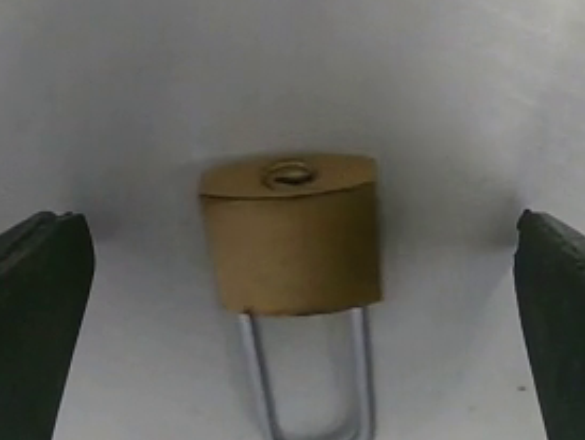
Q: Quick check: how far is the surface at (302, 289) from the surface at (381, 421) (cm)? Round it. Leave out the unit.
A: 5
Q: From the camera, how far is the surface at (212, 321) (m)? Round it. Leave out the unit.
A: 0.17
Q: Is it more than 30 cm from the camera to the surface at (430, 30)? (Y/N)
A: N.
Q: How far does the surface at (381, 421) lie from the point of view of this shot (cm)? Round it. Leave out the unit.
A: 18
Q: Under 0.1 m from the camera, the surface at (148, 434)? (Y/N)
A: N.
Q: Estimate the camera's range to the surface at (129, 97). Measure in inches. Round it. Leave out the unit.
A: 6
